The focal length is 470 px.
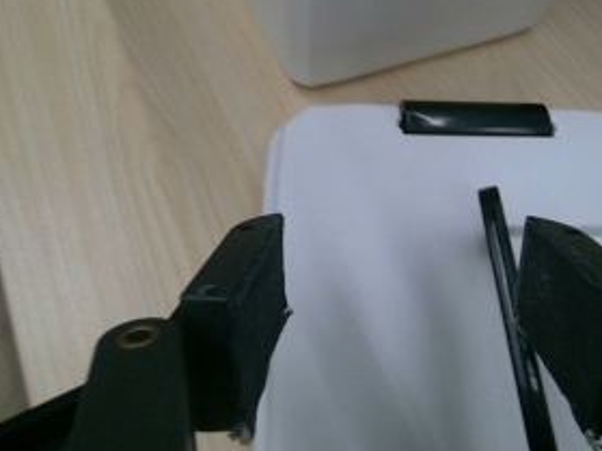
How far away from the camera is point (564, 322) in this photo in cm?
7.9

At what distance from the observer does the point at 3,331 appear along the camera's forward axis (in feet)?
0.87

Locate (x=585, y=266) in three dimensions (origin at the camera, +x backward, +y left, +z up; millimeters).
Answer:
(-73, -48, -7)

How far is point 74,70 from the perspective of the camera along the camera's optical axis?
0.24 meters

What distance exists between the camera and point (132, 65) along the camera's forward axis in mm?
241

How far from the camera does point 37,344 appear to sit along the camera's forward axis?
182 mm

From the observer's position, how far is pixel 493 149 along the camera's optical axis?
18.7 cm

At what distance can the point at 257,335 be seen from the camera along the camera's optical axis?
85 millimetres

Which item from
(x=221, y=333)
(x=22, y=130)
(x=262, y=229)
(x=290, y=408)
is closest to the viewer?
(x=221, y=333)

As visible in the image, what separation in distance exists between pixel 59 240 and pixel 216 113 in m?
0.09

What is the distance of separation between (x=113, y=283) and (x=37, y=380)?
40 millimetres

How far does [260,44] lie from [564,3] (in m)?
0.19

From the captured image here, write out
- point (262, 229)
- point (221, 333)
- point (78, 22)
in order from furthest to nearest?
point (78, 22)
point (262, 229)
point (221, 333)

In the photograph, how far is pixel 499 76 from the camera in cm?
24.3

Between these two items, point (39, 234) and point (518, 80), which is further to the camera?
point (518, 80)

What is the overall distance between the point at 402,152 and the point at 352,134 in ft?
0.07

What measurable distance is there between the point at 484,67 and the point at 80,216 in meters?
0.21

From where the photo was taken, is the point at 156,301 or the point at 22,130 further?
the point at 22,130

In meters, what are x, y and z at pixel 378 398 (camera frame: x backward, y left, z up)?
(-0.147, -0.025, -0.055)

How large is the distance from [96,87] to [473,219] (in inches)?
7.31

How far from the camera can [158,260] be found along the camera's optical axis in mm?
196

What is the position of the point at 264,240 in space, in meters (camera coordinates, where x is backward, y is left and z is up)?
(-0.092, 0.007, -0.003)
